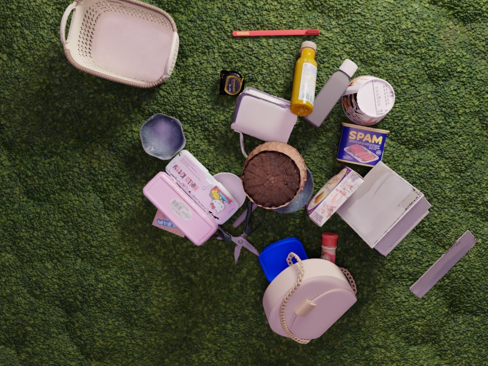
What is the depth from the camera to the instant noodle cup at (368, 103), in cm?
111.1
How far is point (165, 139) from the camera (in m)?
1.124
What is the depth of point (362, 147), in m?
1.130
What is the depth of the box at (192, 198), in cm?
114.5
